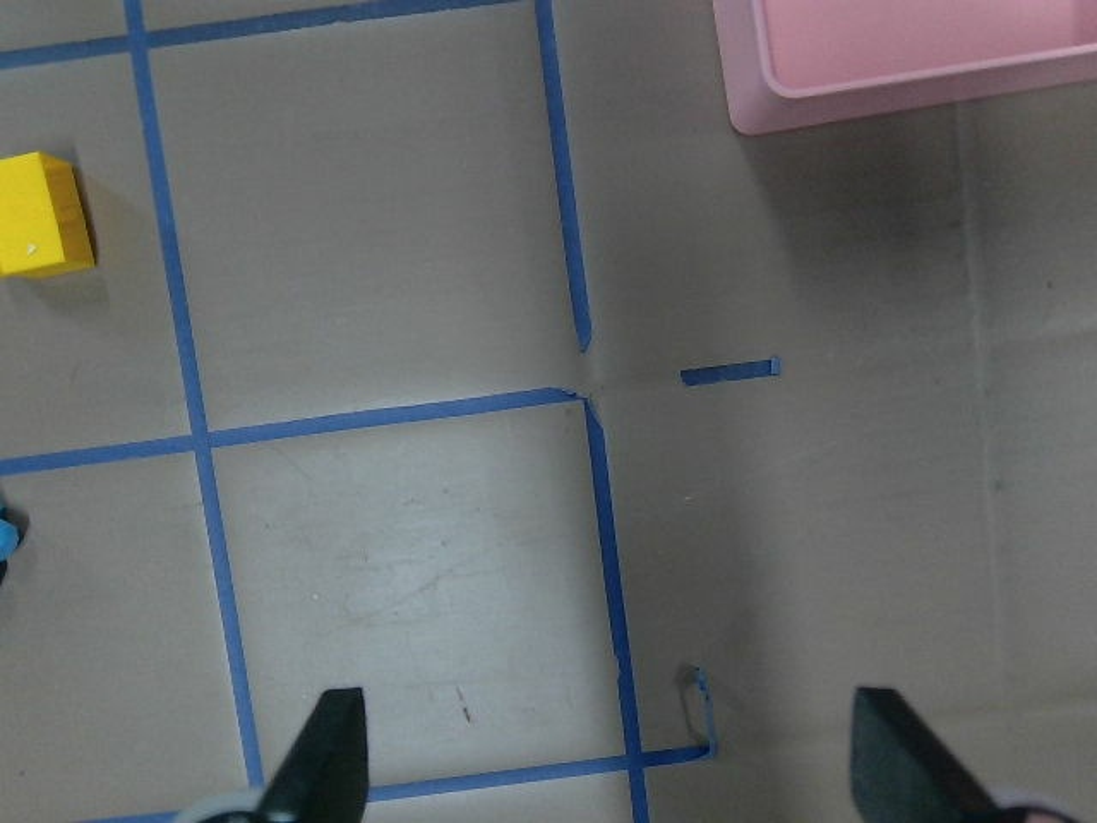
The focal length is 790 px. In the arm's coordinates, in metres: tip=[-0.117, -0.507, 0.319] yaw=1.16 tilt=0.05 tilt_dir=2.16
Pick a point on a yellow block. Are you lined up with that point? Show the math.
Yellow block: pixel (45, 216)
Spot straight below the gripper: (564, 469)
Error right in the picture: about -0.288 m
Error up in the picture: about 0.153 m
Picture right, in the arm's axes = (cos(yaw), sin(yaw)) = (cos(1.16), sin(1.16)) = (0.399, 0.917)
Picture up, in the arm's axes = (-sin(yaw), cos(yaw)) = (-0.917, 0.399)
Move = error right * picture right + error up * picture up = -0.288 * (0.399, 0.917) + 0.153 * (-0.917, 0.399) = (-0.255, -0.203) m
Target = tip + move = (-0.117, -0.507) + (-0.255, -0.203) = (-0.372, -0.710) m
Distance to move = sqrt((-0.255)^2 + (-0.203)^2) = 0.326 m
Lined up (within 0.02 m)? 0.326 >= 0.02, so no
